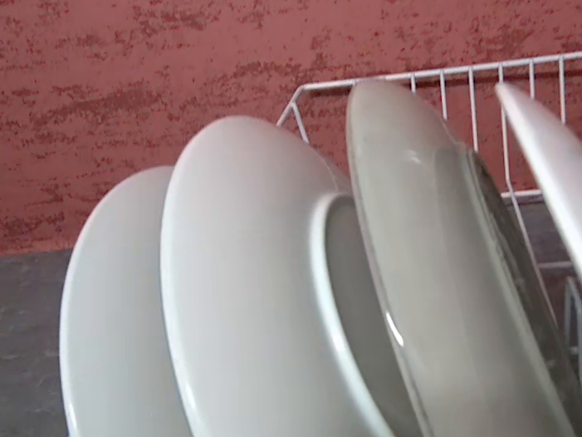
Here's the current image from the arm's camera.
What's the camera depth reading for the plates at pixel x=291, y=370 in meters? Just the number.
Answer:
0.155
Report the depth value at the spot at pixel x=468, y=336. In meters, please. Just the number.
Answer:
0.129
How far away from the viewer does the spot at pixel x=452, y=289 sit in meters? Just the number.
Answer:
0.133
Determine whether the spot at pixel x=335, y=428 or the spot at pixel x=15, y=237 is closer to the camera.
Answer:
spot at pixel x=335, y=428
In this image, which is closer: the spot at pixel x=124, y=5 or the spot at pixel x=34, y=205?
Answer:
spot at pixel x=124, y=5
What is the distance between the camera and the spot at pixel x=41, y=314 in meters? Just the number.
Answer:
0.496
distance from the spot at pixel x=452, y=289 to the plates at pixel x=291, y=370 in meters? Just the number.
Answer:
0.050
